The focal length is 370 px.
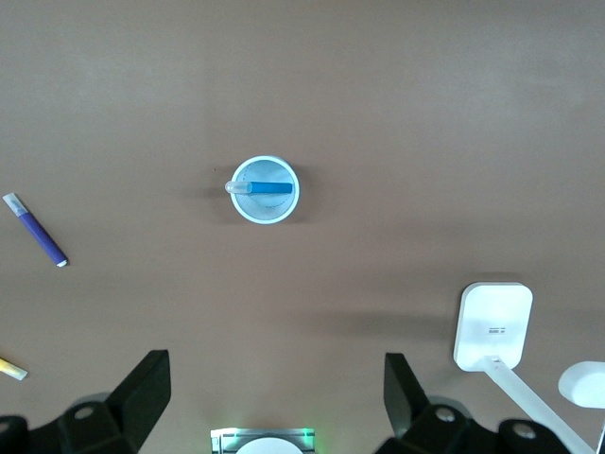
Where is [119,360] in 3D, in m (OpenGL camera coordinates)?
(-0.329, -0.235, -0.644)

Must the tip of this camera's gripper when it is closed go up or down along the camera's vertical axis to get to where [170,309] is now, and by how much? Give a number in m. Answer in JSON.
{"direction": "down", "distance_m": 0.079}

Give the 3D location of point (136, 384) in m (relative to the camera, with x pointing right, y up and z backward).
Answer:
(-0.056, -0.052, -0.121)

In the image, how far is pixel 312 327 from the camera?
641mm

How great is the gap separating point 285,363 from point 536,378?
475 mm

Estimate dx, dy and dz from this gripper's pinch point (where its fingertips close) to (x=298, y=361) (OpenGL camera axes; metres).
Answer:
(-0.001, -0.180, -0.494)

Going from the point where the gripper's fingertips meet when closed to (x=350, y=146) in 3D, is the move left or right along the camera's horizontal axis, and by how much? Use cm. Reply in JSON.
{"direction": "right", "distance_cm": 8.1}

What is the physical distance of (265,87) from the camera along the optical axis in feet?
1.77

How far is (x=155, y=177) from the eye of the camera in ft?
1.85

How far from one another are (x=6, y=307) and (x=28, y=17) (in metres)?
0.46

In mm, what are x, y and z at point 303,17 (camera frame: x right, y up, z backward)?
(-1, 300, -516)

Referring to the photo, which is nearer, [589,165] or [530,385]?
[589,165]

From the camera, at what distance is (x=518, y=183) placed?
0.59 metres

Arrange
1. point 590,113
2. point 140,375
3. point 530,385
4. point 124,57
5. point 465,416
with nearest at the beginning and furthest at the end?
point 465,416, point 140,375, point 124,57, point 590,113, point 530,385

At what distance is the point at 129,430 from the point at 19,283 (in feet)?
2.10

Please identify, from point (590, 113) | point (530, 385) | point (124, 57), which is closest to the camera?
point (124, 57)

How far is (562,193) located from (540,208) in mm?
43

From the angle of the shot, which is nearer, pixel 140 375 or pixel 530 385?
pixel 140 375

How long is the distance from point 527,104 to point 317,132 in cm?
32.8

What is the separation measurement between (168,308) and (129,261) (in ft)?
0.34

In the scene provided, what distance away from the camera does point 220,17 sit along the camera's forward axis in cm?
51.2

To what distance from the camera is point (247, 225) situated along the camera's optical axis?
1.937 ft

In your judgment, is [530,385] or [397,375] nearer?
[397,375]

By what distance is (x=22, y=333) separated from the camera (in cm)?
62.4

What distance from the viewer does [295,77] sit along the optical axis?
536mm

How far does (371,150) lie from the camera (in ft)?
1.86

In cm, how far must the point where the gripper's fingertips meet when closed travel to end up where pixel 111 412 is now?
7.2
